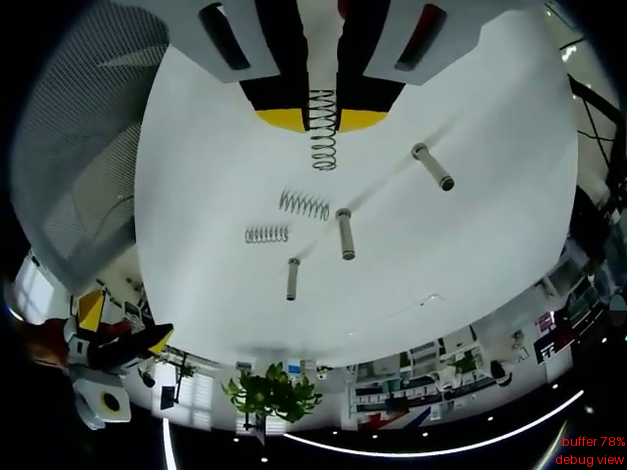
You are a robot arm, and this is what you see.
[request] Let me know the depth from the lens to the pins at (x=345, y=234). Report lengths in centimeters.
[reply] 20.1 centimeters.
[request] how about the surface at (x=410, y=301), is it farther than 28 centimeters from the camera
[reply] Yes.
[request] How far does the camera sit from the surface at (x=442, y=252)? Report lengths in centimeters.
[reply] 28.5 centimeters.
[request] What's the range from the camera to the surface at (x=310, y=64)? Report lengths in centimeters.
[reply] 12.2 centimeters.
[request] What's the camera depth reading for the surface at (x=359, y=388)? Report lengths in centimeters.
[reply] 484.3 centimeters.
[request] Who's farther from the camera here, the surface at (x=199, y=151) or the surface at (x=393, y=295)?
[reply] The surface at (x=393, y=295).
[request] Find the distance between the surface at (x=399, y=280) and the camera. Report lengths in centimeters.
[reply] 33.6 centimeters.
